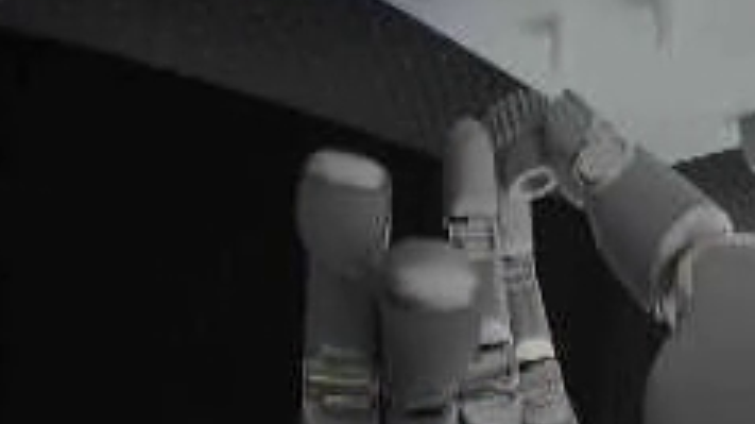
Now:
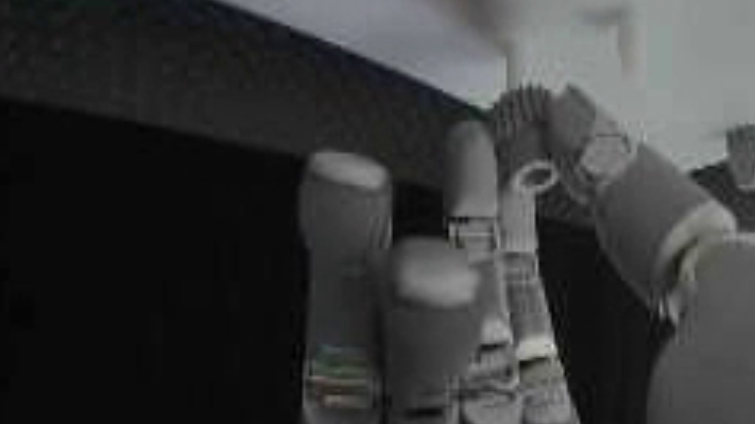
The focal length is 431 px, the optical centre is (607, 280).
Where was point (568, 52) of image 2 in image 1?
[604, 29]
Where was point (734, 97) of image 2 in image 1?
[752, 79]
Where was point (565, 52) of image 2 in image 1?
[601, 28]
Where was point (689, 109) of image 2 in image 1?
[707, 94]
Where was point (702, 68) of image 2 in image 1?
[722, 52]
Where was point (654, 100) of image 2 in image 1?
[677, 81]
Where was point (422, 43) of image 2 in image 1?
[474, 10]
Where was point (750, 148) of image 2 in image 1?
out of view
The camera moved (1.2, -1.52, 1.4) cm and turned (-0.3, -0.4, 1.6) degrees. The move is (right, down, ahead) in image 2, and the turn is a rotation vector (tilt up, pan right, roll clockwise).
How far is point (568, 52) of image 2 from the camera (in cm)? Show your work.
Same point in image 1: (604, 29)
Lens distortion: too large to triangulate
Depth ≈ 14.4 cm
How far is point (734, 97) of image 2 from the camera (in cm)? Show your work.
Same point in image 1: (752, 79)
Lens distortion: too large to triangulate
Depth ≈ 18.4 cm
